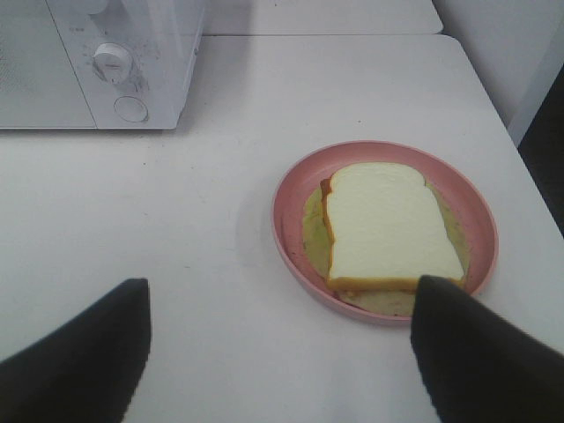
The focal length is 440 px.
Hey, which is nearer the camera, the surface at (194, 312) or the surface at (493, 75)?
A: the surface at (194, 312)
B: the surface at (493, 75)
A
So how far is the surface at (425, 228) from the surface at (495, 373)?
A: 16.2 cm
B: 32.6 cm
B
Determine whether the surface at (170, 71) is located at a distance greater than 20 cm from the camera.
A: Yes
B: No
A
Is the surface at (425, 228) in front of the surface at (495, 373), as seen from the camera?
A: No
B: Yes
A
